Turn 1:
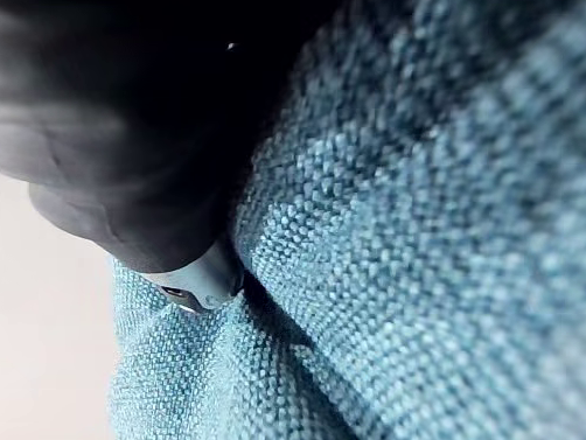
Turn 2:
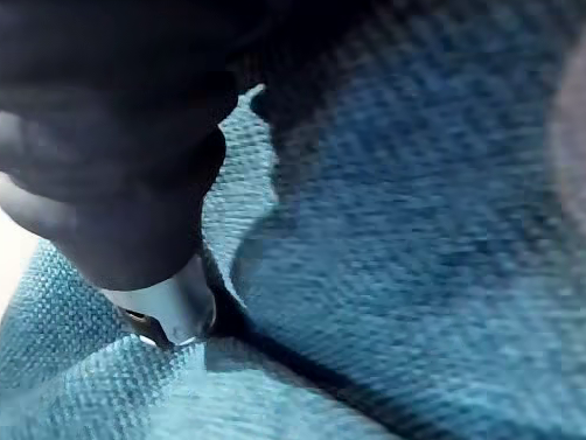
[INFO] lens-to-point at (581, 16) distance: 5cm
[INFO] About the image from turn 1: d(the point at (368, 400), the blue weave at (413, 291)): 2cm
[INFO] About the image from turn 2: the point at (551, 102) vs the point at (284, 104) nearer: the point at (551, 102)
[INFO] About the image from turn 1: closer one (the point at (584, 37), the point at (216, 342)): the point at (584, 37)
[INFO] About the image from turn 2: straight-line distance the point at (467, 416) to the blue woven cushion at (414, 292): 2cm
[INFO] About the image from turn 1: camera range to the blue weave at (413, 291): 5cm
